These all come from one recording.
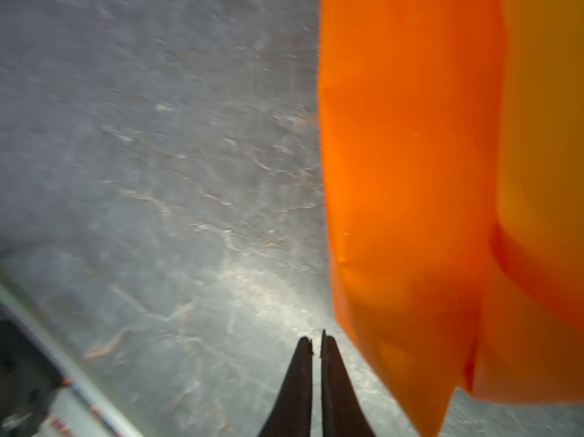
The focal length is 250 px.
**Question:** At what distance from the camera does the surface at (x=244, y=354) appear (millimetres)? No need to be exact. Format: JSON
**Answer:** {"estimate_mm": 179}

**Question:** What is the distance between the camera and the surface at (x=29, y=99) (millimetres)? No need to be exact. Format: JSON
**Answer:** {"estimate_mm": 250}

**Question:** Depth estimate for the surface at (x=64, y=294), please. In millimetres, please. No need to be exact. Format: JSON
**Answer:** {"estimate_mm": 229}

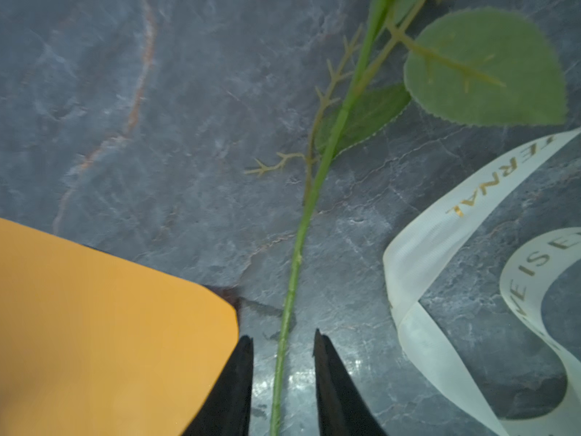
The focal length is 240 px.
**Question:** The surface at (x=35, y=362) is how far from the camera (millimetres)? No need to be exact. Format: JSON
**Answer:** {"estimate_mm": 210}

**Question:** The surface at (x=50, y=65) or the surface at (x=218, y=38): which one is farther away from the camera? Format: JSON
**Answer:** {"estimate": "surface at (x=50, y=65)"}

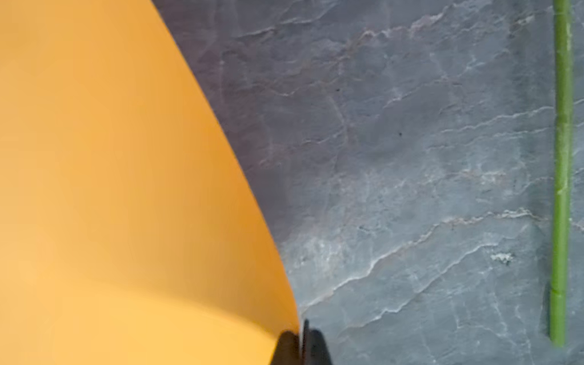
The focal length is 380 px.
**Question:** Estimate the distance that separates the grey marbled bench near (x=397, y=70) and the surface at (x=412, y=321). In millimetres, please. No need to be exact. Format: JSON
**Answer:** {"estimate_mm": 98}

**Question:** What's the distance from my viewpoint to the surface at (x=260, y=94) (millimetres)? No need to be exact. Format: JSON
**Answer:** {"estimate_mm": 129}

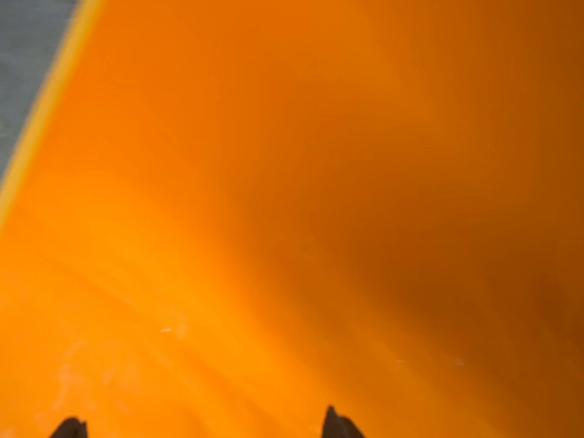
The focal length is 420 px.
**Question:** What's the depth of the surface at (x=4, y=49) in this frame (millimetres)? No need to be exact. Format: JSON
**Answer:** {"estimate_mm": 170}

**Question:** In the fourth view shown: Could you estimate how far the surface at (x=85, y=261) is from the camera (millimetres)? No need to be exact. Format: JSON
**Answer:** {"estimate_mm": 176}

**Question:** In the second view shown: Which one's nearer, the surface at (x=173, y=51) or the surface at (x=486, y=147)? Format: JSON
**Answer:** {"estimate": "surface at (x=486, y=147)"}

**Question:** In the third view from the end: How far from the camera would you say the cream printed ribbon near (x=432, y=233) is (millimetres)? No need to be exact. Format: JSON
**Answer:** {"estimate_mm": 123}

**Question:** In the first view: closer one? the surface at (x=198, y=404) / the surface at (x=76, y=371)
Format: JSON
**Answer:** {"estimate": "surface at (x=198, y=404)"}

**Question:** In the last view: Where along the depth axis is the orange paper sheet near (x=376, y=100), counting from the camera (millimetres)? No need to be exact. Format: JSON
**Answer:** {"estimate_mm": 183}

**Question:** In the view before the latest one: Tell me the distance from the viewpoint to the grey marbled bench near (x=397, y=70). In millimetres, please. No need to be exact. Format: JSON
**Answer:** {"estimate_mm": 133}

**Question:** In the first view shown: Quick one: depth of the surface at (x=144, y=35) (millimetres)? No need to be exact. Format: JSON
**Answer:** {"estimate_mm": 216}

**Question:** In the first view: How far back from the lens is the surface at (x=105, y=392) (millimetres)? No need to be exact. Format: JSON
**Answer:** {"estimate_mm": 212}

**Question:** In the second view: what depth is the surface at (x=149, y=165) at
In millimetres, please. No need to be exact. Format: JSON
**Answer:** {"estimate_mm": 157}

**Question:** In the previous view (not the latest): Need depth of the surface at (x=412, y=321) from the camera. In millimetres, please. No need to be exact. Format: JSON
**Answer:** {"estimate_mm": 168}

